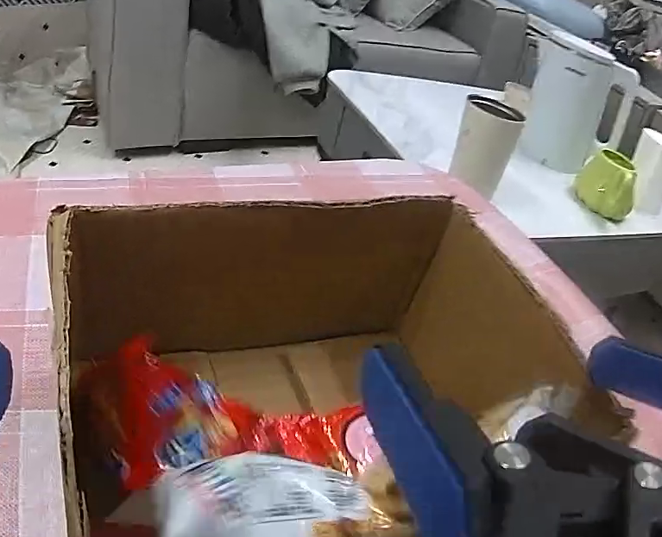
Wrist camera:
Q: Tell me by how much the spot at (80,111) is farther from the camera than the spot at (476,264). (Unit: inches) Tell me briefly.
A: Approximately 55.2 inches.
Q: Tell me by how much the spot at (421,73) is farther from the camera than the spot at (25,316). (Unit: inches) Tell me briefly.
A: Approximately 57.6 inches.
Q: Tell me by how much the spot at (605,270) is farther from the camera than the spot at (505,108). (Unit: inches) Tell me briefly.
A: Approximately 6.6 inches.
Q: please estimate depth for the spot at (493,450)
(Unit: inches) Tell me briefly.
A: Depth: 3.4 inches.
